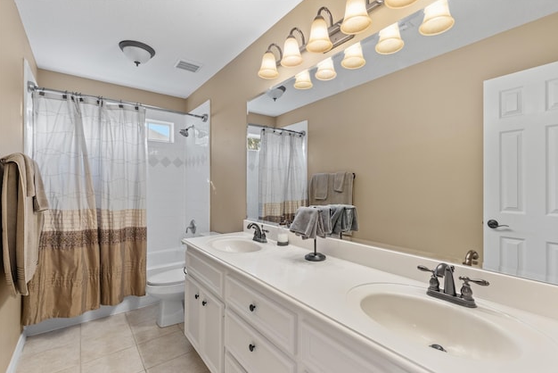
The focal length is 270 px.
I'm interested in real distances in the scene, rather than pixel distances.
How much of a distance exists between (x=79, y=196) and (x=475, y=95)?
9.37 feet

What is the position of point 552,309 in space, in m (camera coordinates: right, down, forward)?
(0.86, 0.39, 0.84)

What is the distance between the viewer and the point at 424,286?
3.51 ft

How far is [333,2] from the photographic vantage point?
59.7 inches

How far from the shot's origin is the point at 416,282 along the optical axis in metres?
1.12

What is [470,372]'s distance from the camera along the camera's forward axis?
58 centimetres

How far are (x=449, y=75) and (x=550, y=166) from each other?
476mm

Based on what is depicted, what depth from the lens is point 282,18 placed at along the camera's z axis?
1897 millimetres

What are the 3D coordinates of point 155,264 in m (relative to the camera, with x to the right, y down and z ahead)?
(-1.48, 0.94, 3.23)

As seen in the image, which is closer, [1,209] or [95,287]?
[1,209]

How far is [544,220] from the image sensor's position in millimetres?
870

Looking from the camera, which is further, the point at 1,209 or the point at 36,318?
the point at 36,318

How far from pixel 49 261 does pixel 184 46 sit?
212cm

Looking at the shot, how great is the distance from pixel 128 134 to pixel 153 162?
0.76 m

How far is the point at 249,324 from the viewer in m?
1.24

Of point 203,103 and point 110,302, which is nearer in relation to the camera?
point 110,302

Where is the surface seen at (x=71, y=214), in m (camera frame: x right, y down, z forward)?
(-1.78, 0.24, 2.31)

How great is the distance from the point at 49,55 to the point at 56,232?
5.19 feet

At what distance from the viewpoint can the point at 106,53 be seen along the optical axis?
2.38 meters

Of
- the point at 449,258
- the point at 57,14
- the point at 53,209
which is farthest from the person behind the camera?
the point at 53,209

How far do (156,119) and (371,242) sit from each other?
10.1 ft

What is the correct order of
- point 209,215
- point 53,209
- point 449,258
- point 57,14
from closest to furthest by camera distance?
1. point 449,258
2. point 57,14
3. point 53,209
4. point 209,215

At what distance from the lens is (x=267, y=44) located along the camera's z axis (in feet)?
6.74
